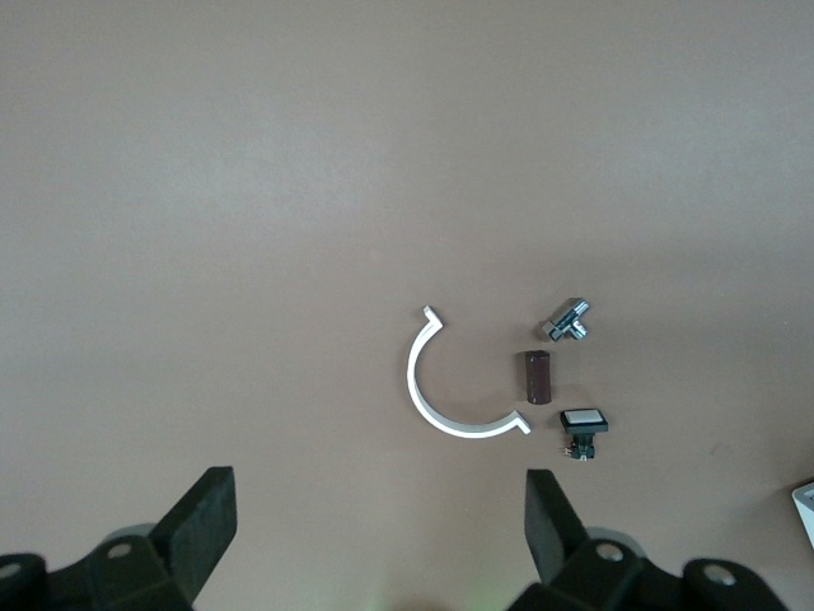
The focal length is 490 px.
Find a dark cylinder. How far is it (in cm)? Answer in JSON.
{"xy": [538, 359], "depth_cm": 58.7}
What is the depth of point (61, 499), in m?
0.672
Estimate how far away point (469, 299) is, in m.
0.598
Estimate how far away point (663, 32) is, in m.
0.533
